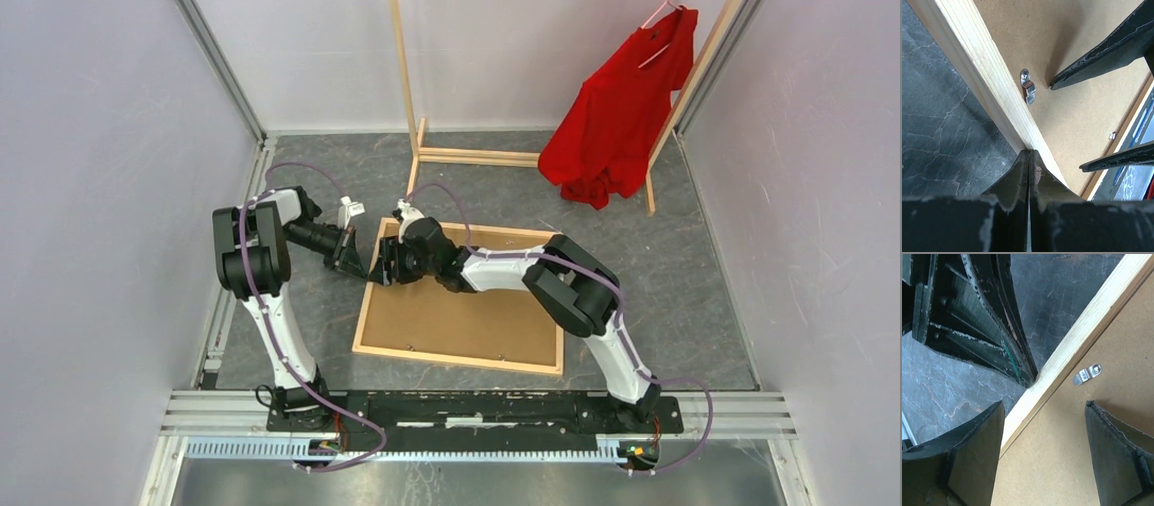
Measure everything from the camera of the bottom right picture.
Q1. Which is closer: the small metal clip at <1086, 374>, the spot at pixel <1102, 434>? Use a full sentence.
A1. Between the small metal clip at <1086, 374> and the spot at pixel <1102, 434>, the lens is nearest to the spot at pixel <1102, 434>.

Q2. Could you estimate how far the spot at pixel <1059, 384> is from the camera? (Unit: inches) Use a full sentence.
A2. From the viewpoint of this photo, the spot at pixel <1059, 384> is 6.6 in away.

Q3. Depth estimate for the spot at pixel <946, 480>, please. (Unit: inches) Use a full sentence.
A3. The spot at pixel <946, 480> lies at roughly 2.6 in from the camera.

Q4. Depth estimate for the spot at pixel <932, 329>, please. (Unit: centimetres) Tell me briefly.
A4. The depth of the spot at pixel <932, 329> is 14.8 cm.

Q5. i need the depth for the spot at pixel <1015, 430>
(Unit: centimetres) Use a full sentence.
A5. Seen from the camera, the spot at pixel <1015, 430> lies at a depth of 18.9 cm.

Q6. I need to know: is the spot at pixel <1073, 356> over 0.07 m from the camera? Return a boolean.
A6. true

